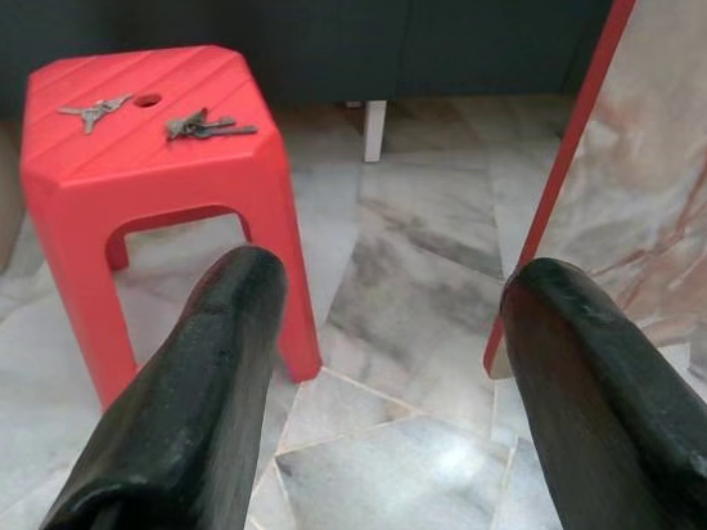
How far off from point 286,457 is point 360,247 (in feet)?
1.503

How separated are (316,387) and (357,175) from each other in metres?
0.564

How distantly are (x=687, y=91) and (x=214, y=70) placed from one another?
0.511 metres

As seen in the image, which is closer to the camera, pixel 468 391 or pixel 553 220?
pixel 553 220

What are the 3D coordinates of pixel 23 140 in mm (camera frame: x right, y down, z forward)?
(-342, -129, 546)

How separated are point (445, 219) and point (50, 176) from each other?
82.4cm

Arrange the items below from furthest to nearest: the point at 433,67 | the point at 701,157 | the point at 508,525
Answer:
the point at 433,67 → the point at 508,525 → the point at 701,157

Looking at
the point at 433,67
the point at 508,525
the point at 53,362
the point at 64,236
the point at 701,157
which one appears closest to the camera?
the point at 701,157

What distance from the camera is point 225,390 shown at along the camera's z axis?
0.063m

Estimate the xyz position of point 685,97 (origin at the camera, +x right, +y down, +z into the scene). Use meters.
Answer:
(0.242, -0.122, 0.379)

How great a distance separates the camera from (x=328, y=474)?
780mm

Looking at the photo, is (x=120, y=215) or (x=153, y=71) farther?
(x=153, y=71)

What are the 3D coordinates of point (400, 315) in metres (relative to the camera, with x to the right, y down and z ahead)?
(0.087, 0.094, 0.983)

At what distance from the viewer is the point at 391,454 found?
2.643ft

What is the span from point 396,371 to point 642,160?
576 mm

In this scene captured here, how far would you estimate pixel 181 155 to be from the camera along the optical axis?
0.539m

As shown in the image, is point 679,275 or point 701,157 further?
point 679,275

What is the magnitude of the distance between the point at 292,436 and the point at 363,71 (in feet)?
2.197

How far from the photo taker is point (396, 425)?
839 mm

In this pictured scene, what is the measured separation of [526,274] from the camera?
0.097 metres

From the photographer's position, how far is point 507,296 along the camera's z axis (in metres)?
0.106

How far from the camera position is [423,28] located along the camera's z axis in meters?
0.955

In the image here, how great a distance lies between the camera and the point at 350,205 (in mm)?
1179
